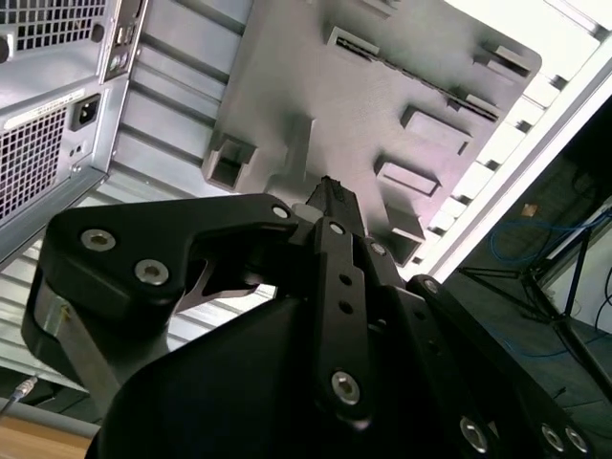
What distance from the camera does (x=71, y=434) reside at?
0.85 m

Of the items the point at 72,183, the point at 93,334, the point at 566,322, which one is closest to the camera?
the point at 93,334

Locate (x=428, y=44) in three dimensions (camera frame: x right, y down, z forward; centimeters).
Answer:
(9.3, -13.6, 28.2)

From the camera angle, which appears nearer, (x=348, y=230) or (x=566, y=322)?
(x=348, y=230)

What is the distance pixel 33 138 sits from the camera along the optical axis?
0.24 m

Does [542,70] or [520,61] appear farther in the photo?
[542,70]

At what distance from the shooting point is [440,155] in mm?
326

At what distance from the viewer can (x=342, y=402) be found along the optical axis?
2.50 inches

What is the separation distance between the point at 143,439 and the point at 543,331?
74.40 inches

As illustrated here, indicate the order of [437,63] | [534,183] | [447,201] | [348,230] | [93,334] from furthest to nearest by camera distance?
[534,183]
[447,201]
[437,63]
[348,230]
[93,334]

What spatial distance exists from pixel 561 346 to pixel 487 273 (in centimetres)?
71.0

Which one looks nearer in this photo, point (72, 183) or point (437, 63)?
point (437, 63)

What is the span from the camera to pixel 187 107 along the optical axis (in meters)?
0.32

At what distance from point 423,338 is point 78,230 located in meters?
0.08

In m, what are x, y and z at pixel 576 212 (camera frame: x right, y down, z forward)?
(0.901, -0.045, 1.245)

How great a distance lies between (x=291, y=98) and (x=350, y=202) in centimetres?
17.5

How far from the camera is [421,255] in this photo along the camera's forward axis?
0.39 m

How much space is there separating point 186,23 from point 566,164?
4.140ft

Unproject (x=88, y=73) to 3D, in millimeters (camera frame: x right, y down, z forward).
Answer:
(-137, -97, 237)

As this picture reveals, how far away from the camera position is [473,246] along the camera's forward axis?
38.3 cm

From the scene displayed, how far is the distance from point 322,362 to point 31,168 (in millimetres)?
265

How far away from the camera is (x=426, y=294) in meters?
0.12

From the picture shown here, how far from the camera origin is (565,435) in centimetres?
8.1
